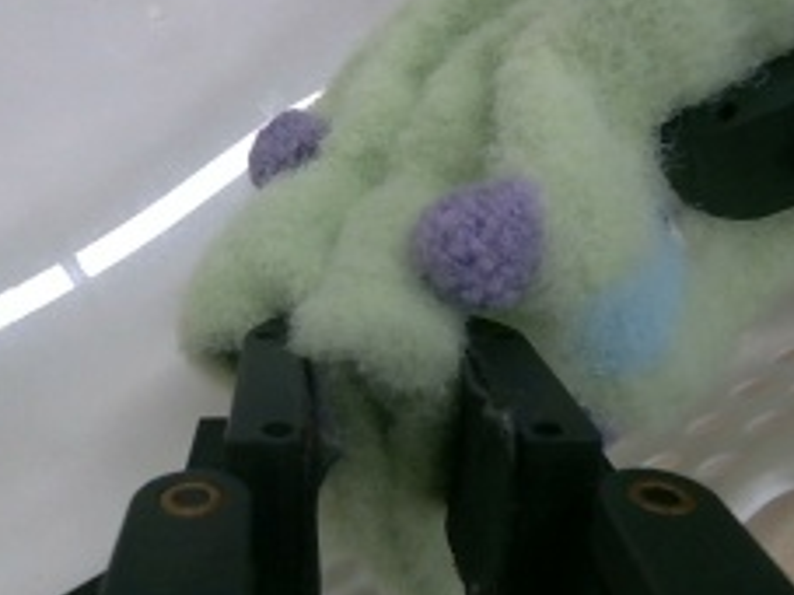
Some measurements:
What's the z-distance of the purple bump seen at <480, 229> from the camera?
3.2 inches.

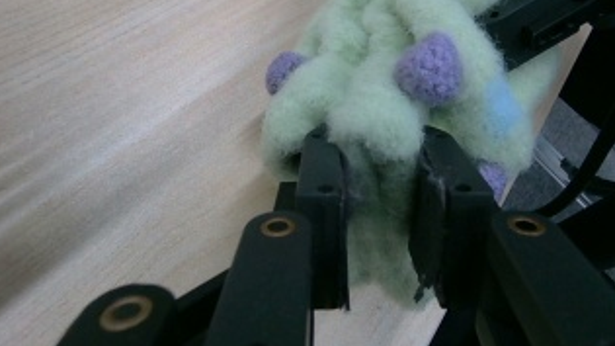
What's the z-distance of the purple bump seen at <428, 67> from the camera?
3.4 inches.

